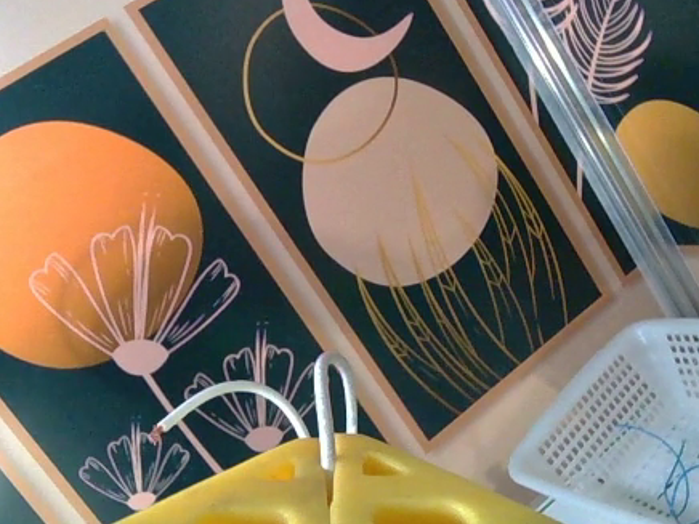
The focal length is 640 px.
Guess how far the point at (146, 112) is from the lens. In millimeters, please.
669 millimeters
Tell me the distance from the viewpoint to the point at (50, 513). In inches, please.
25.9 inches
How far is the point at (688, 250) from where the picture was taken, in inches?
33.2 inches
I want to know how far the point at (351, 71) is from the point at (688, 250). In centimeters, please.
49.6 centimeters
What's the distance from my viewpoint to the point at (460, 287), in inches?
31.7 inches
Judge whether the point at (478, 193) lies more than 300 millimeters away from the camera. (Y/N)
Y
